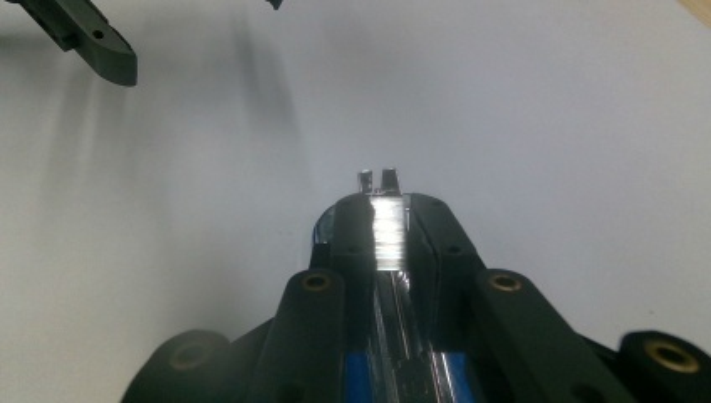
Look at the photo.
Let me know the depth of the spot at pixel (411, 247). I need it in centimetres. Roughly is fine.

9 cm

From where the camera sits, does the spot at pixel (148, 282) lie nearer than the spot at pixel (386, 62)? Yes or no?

yes

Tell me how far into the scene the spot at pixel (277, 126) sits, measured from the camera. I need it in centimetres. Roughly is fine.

21 cm

